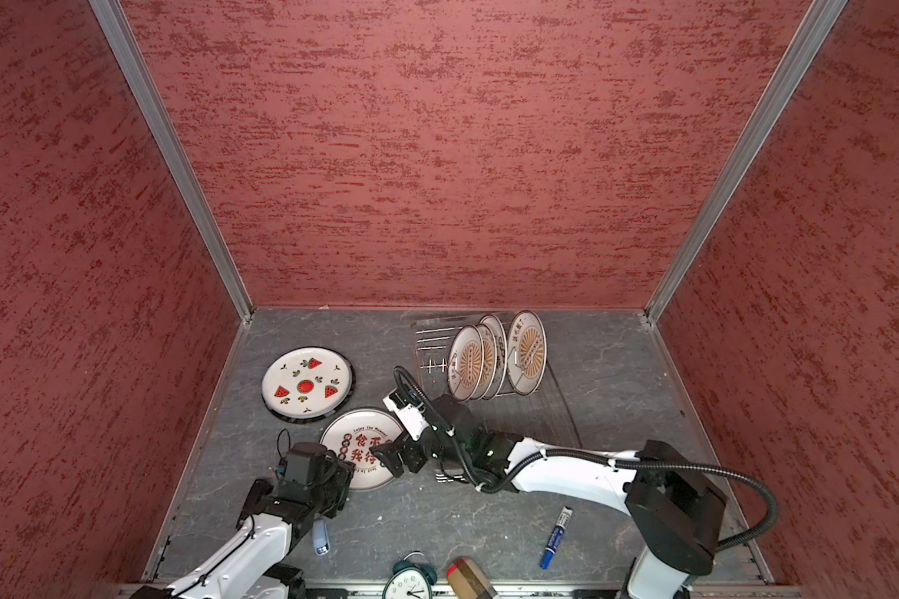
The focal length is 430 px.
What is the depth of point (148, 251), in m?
0.85
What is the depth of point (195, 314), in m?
1.02
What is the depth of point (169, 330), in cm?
92.0
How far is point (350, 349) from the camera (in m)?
1.16
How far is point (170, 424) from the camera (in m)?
0.92
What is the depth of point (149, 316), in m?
0.85
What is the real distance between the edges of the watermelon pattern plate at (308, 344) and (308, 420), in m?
0.21
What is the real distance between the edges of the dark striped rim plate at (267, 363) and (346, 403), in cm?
23.1
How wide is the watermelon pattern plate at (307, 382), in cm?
22.1
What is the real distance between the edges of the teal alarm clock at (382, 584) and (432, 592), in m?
0.09
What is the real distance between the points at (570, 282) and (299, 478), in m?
0.89
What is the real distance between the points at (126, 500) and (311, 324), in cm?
59.7
